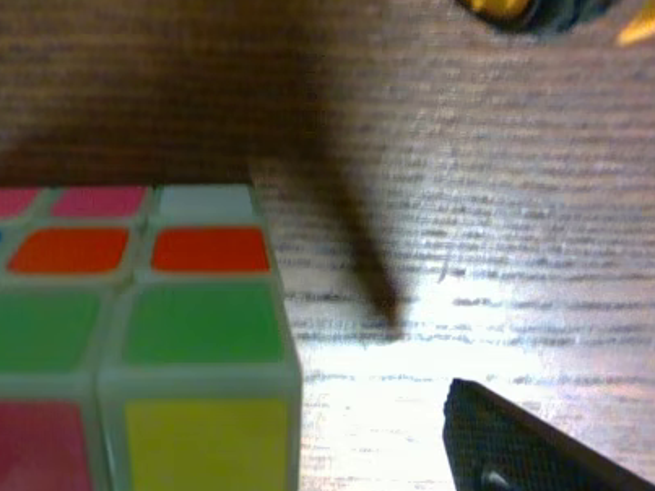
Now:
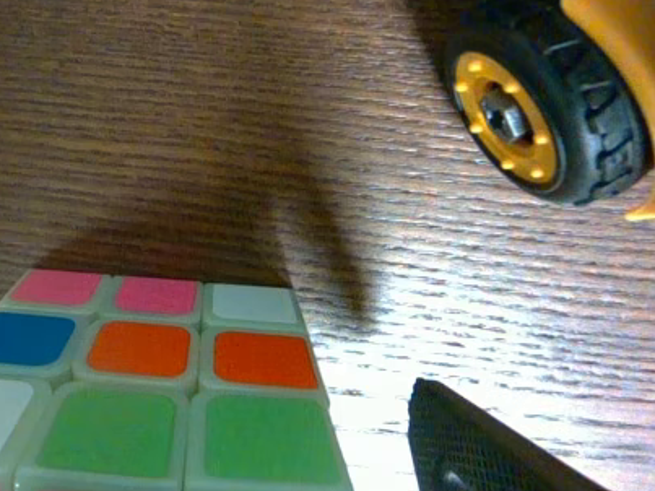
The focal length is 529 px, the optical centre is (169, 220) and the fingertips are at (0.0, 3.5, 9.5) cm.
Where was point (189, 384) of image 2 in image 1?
[121, 279]
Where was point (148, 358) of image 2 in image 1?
[78, 259]
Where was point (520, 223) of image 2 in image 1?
[501, 86]
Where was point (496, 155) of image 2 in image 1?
out of view
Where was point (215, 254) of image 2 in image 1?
[167, 157]
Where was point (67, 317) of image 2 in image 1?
out of view
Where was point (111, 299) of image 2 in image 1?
[46, 209]
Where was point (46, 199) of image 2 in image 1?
out of view
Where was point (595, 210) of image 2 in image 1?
[584, 53]
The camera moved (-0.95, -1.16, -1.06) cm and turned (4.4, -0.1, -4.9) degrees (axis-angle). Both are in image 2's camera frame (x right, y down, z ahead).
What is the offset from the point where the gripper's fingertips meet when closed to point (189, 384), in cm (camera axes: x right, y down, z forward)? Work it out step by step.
Match in image 1: (121, 279)
Lens distortion: small
Corrected for the turn = (121, 279) rotated by (-4.4, 0.1, 4.9) degrees = (115, 316)
Parallax in x = 115 - 189 = -74 px
Pixels from centre = 115 - 169 = -54 px
Depth = (focal length × move right - pixels from centre × move ahead) / parallax = (529 × (-0.95) - (-54) × (-1.06)) / (-74) = (-502.55 - 57.24) / (-74) = -559.79 / (-74) = 7.6 cm
Right of the camera = (x - centre x) × depth / focal length = (189 - 169) × 7.6 / 529 = 0.3 cm
Down from the camera = (y - centre y) × depth / focal length = (384 - 220) × 7.6 / 529 = 2.4 cm
Offset = (right, down, depth) - fingertips = (0.3, 2.4, 7.6) - (0.0, 3.5, 9.5) = (0.3, -1.1, -1.9) cm
Is that point where the fingertips would close? no
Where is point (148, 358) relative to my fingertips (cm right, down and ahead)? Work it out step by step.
Match in image 1: (78, 259)
Lens distortion: small
Corrected for the turn = (78, 259) rotated by (-4.4, 0.1, 4.9) degrees = (73, 292)
Parallax in x = 73 - 148 = -75 px
Pixels from centre = 73 - 169 = -96 px
Depth = (focal length × move right - pixels from centre × move ahead) / parallax = (529 × (-0.95) - (-96) × (-1.06)) / (-75) = (-502.55 - 101.76) / (-75) = -604.31 / (-75) = 8.1 cm
Right of the camera = (x - centre x) × depth / focal length = (148 - 169) × 8.1 / 529 = -0.3 cm
Down from the camera = (y - centre y) × depth / focal length = (358 - 220) × 8.1 / 529 = 2.1 cm
Offset = (right, down, depth) - fingertips = (-0.3, 2.1, 8.1) - (0.0, 3.5, 9.5) = (-0.3, -1.4, -1.4) cm
Is that point where the fingertips would close? no
